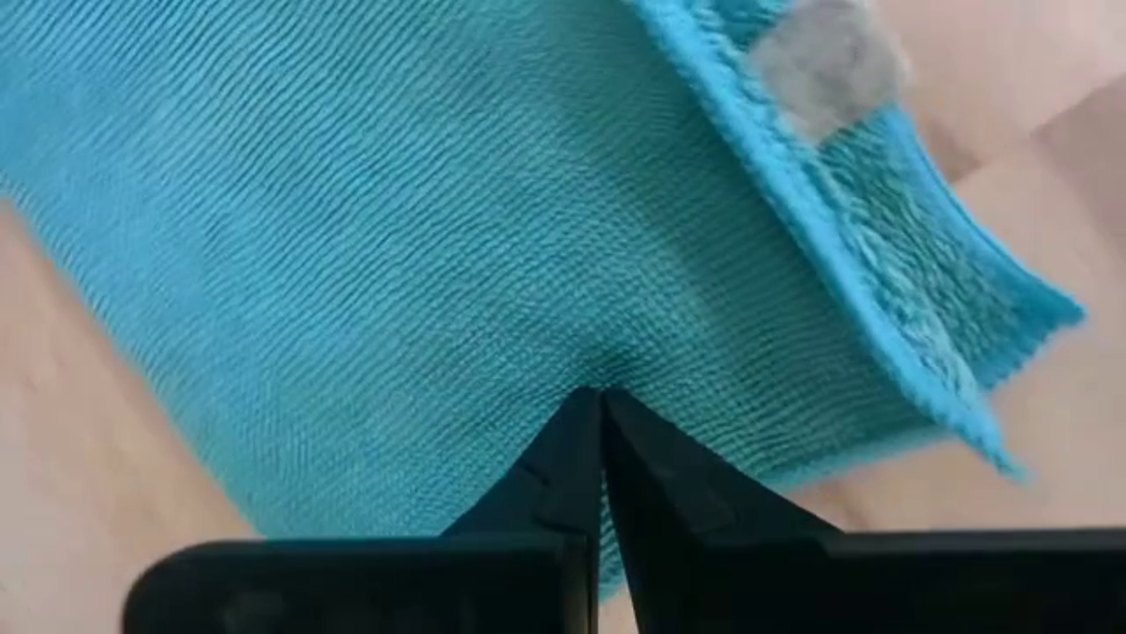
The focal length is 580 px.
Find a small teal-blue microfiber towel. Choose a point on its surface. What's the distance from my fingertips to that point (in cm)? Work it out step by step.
Where the fingertips would meet: pixel (616, 413), depth ~ 10.9 cm
Small teal-blue microfiber towel: pixel (405, 213), depth ~ 10.5 cm
Forward = object depth - fingertip depth = 10.5 - 10.9 = -0.4 cm
Right of the fingertips ~ -3.9 cm
Down from the fingertips ~ -3.7 cm
Total distance = sqrt(forward**2 + right**2 + down**2) = sqrt((-0.4)**2 + (-3.9)**2 + (-3.7)**2) = 5.4 cm
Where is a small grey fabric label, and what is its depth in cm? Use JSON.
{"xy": [831, 64], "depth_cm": 8.7}
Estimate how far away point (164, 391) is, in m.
0.118
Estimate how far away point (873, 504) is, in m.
0.100
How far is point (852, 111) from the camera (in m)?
0.088
